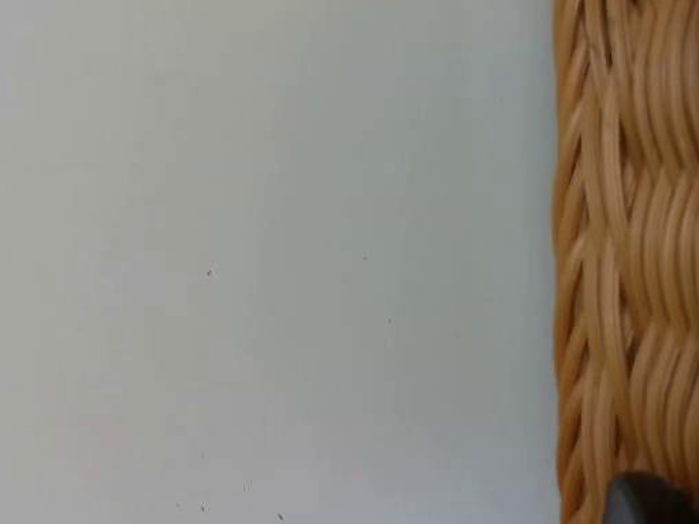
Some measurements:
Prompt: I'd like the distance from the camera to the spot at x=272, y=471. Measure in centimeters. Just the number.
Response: 23.6

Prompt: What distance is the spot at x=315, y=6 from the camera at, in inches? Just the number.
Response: 9.8

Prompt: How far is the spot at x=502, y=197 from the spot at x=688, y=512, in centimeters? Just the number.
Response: 18.4

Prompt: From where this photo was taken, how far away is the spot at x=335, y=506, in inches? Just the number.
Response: 9.6

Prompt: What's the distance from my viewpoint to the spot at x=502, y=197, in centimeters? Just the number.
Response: 27.5

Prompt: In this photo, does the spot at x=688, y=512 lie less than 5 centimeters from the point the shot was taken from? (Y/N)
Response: N

